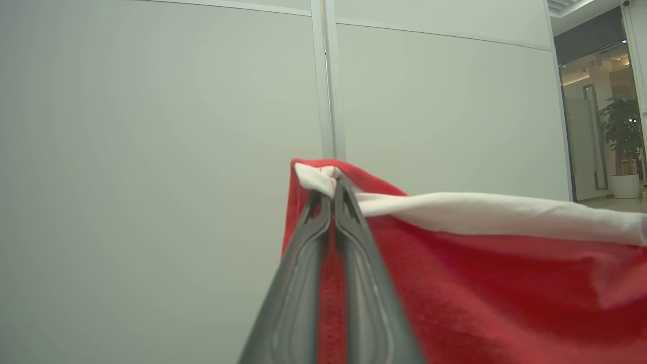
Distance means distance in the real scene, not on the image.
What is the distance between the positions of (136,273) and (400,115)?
31.54 inches

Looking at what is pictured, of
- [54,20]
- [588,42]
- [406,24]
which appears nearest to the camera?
[54,20]

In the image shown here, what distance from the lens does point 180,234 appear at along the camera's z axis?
582 millimetres

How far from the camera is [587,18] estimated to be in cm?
211.4

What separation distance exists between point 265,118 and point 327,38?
0.300 metres

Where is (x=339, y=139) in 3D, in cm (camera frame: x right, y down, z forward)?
(4.6, -9.9, 70.9)

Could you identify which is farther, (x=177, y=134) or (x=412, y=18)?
(x=412, y=18)

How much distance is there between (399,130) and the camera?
2.460 ft

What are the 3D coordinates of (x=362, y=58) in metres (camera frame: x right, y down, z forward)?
(0.117, -0.341, 0.731)

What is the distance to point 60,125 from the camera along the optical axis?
0.520 meters

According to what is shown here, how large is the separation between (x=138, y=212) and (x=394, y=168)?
676mm

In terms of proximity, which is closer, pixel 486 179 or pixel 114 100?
pixel 114 100

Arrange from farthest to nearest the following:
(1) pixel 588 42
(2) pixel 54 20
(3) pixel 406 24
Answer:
(1) pixel 588 42 > (3) pixel 406 24 > (2) pixel 54 20

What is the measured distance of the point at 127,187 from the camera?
0.555 m

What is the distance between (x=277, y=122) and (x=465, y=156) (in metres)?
0.602

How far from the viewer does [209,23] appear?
0.624m

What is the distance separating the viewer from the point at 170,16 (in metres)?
0.597

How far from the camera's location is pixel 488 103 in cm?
80.8

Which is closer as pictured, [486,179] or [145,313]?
[145,313]

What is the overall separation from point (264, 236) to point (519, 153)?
2.889ft

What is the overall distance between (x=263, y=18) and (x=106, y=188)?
1.881 feet

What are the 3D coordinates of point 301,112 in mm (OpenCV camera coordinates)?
(-61, -170, 683)

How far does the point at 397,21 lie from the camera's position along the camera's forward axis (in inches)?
29.67
